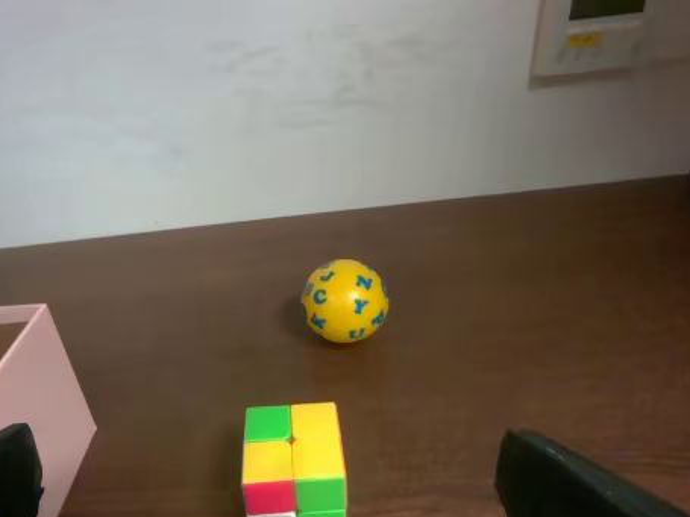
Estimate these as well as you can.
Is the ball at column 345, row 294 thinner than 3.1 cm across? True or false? false
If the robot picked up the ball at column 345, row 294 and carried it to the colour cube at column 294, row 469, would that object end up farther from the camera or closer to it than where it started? closer
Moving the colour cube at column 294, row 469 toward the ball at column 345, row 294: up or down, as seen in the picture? up
